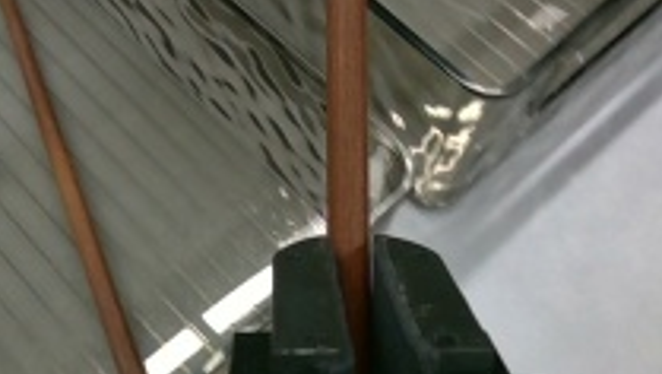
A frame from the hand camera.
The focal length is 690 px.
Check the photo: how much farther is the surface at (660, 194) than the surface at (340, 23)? Approximately 16.5 centimeters
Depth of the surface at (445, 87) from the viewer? Approximately 18.6 centimeters
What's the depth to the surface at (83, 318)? Approximately 22.1 centimeters
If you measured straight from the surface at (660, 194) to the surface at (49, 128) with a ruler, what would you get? Approximately 22.4 centimeters
